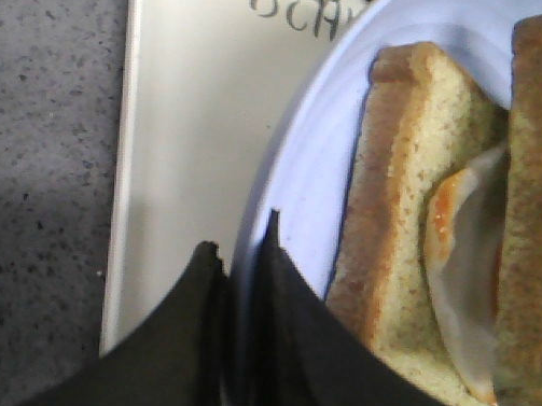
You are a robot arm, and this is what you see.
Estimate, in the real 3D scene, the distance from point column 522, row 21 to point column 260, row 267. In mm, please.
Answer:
About 129 millimetres.
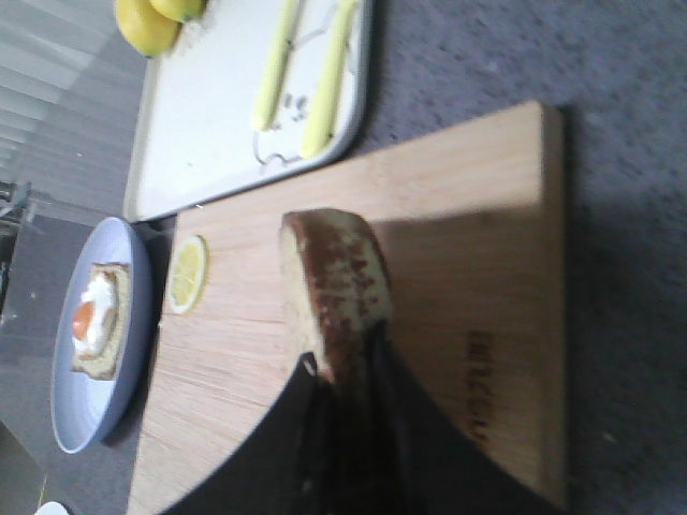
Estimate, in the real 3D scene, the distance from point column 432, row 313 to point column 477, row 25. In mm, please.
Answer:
About 142 millimetres.
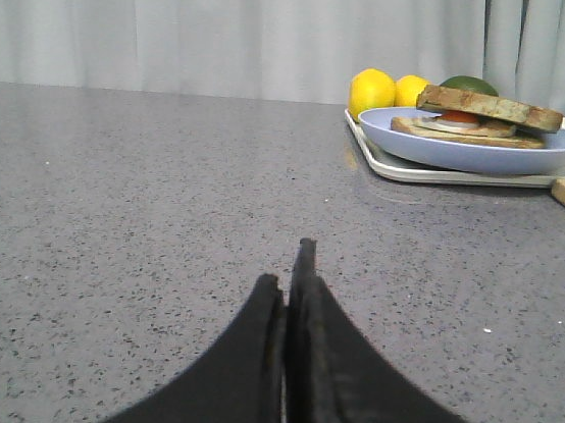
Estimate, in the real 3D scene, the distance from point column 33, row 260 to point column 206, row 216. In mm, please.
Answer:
About 117 millimetres.
